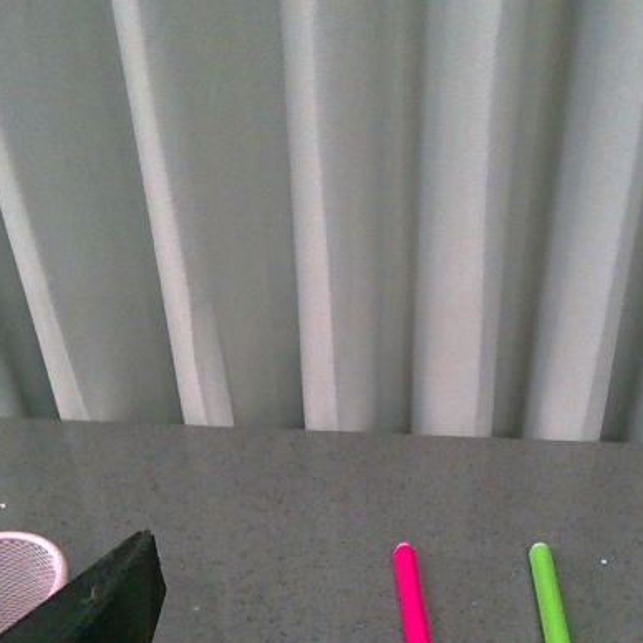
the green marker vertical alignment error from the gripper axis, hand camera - Down by 26 cm
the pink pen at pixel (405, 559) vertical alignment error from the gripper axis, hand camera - Down by 26 cm
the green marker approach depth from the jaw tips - 23 cm
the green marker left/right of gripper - Right
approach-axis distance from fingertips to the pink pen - 28 cm
